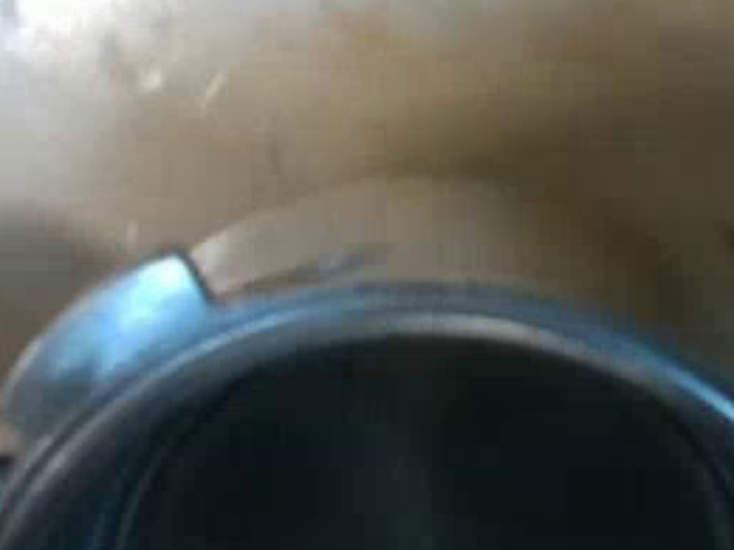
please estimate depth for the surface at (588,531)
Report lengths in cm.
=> From where the picture was taken, the surface at (588,531) is about 13.0 cm away.
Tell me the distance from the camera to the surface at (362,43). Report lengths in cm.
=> Seen from the camera, the surface at (362,43) lies at a depth of 14.4 cm.
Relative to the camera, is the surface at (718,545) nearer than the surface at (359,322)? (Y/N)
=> N
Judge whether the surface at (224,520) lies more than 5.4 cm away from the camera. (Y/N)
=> Y
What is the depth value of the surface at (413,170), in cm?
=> Relative to the camera, the surface at (413,170) sits at a depth of 14.8 cm.
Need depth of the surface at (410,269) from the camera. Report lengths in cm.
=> Relative to the camera, the surface at (410,269) sits at a depth of 10.4 cm.
